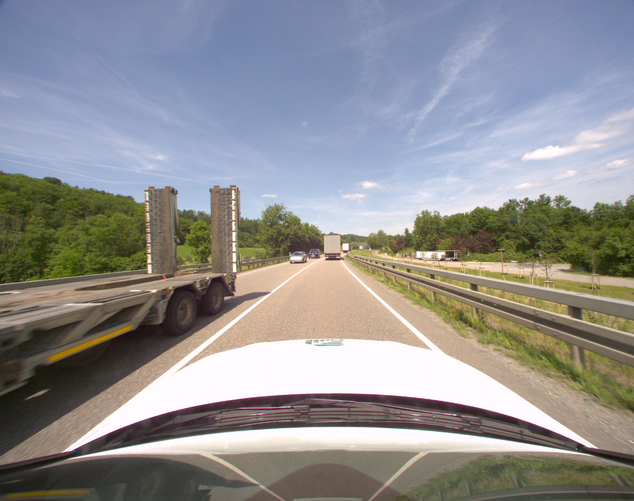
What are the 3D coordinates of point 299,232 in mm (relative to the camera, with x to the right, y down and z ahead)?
(-5075, -3780, 54439)

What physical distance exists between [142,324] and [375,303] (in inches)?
210

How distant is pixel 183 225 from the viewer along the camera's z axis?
7.77 metres

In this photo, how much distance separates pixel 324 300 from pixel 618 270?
5234cm

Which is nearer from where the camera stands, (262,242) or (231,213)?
(231,213)

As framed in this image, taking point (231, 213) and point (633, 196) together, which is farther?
point (633, 196)

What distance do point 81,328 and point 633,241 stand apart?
58.4 meters

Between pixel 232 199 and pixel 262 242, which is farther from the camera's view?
pixel 262 242

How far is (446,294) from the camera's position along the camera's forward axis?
551 centimetres

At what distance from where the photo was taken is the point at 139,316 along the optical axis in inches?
133

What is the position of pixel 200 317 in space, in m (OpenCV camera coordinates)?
(-2.54, 1.42, 4.97)

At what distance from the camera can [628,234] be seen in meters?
37.1

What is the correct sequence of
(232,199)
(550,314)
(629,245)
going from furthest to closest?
(629,245)
(232,199)
(550,314)

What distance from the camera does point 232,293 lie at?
270 inches

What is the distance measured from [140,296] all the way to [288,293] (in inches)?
220

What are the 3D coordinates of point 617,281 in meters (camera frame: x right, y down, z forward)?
(40.01, 4.32, 32.10)

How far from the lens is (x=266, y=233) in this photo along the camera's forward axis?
52.7 m

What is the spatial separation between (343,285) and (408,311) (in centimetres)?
471

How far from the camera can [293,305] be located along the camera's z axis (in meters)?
6.64

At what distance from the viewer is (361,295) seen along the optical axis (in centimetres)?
811

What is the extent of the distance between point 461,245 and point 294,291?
85535 millimetres

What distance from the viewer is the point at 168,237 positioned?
25.6 ft

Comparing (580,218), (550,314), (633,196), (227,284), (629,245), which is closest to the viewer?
(550,314)
